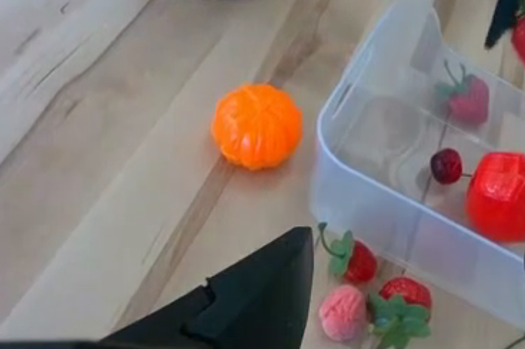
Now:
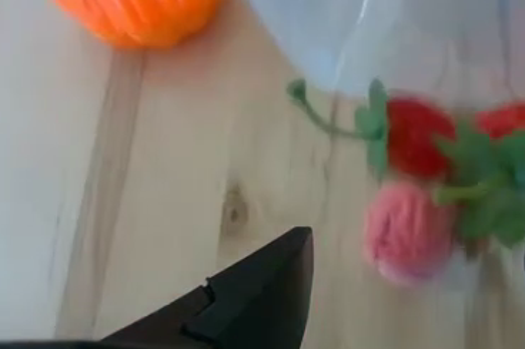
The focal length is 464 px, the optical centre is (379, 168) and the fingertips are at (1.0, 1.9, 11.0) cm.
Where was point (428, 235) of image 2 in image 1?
[355, 313]
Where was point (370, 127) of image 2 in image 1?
[338, 251]
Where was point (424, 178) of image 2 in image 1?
[361, 286]
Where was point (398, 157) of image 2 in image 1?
[350, 271]
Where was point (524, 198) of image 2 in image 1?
[403, 323]
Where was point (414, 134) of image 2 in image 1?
[359, 261]
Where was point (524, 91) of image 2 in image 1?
[414, 261]
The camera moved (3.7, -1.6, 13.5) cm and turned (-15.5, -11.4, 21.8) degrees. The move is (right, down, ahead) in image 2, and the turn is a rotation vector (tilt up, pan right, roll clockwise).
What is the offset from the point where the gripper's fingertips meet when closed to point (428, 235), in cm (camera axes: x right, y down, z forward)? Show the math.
Same point in image 1: (355, 313)
Lens distortion: small
With the camera's turn undone = (355, 313) rotated by (15.5, 11.4, -21.8) degrees = (476, 168)
Parallax in y = 168 - 235 = -67 px
Pixels from centre = 168 - 168 = 0 px
Depth = (focal length * move down - pixels from centre * move ahead) / parallax = (464 * (-1.6) - 0 * 13.5) / (-67) = (-742.4 - 0) / (-67) = -742.4 / (-67) = 11.1 cm
Right of the camera = (x - centre x) * depth / focal length = (428 - 379) * 11.1 / 464 = 1.2 cm
Down from the camera = (y - centre y) * depth / focal length = (235 - 168) * 11.1 / 464 = 1.6 cm
Offset = (right, down, depth) - fingertips = (1.2, 1.6, 11.1) - (1.0, 1.9, 11.0) = (0.2, -0.3, 0.1) cm
Would closing now pinch that exact spot? yes
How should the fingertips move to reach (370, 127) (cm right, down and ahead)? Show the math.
Same point in image 1: (338, 251)
Lens distortion: small
With the camera's turn undone = (338, 251) rotated by (15.5, 11.4, -21.8) degrees = (439, 119)
Parallax in x = 439 - 370 = 69 px
Pixels from centre = 439 - 379 = 60 px
Depth = (focal length * move right - pixels from centre * move ahead) / parallax = (464 * 3.7 - 60 * 13.5) / 69 = (1716.8 - 810) / 69 = 906.8 / 69 = 13.1 cm
Right of the camera = (x - centre x) * depth / focal length = (370 - 379) * 13.1 / 464 = -0.3 cm
Down from the camera = (y - centre y) * depth / focal length = (127 - 168) * 13.1 / 464 = -1.2 cm
Offset = (right, down, depth) - fingertips = (-0.3, -1.2, 13.1) - (1.0, 1.9, 11.0) = (-1.3, -3.1, 2.1) cm
Would closing now pinch that exact spot? no
